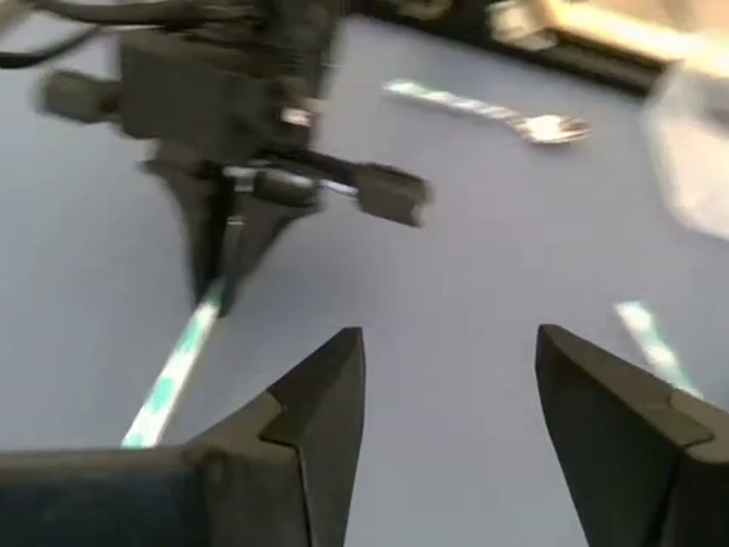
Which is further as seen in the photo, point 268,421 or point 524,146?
point 524,146

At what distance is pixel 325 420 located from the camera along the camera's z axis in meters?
0.074

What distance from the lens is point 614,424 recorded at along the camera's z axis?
0.070m

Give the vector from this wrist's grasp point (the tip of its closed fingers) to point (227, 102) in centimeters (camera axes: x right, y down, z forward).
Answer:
(-6.8, -8.1, 7.6)

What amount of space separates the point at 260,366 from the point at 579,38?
1.626 feet

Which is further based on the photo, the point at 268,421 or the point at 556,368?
the point at 556,368

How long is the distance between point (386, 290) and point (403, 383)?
0.063 metres

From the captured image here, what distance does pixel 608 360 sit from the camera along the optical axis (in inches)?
3.26

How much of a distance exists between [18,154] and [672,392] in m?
0.388

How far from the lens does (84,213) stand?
1.035 feet

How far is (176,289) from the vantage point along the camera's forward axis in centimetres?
29.5

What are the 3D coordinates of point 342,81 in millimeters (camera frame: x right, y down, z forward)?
(-19, -169, 439)

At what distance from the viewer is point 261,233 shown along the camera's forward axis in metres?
0.252

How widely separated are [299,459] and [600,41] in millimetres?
608

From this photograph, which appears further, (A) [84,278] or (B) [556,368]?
(A) [84,278]

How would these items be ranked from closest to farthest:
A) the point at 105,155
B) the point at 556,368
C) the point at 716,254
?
the point at 556,368 → the point at 105,155 → the point at 716,254

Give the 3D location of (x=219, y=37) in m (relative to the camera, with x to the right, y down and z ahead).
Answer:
(-0.058, -0.096, 0.205)

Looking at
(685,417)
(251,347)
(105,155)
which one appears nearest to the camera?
(685,417)

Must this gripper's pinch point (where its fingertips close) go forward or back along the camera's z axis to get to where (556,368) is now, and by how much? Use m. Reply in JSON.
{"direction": "back", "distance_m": 0.018}

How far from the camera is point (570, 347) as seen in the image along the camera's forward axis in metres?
0.090

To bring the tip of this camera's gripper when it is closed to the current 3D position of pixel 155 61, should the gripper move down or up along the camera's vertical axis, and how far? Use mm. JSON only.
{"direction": "up", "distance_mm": 97}

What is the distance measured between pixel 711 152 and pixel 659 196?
56 millimetres

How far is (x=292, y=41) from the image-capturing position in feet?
0.681

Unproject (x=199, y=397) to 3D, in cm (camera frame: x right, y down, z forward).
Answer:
(-8.5, 6.4, 26.2)

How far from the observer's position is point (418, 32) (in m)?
0.511

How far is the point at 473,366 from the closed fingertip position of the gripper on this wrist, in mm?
198

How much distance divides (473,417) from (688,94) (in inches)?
14.39
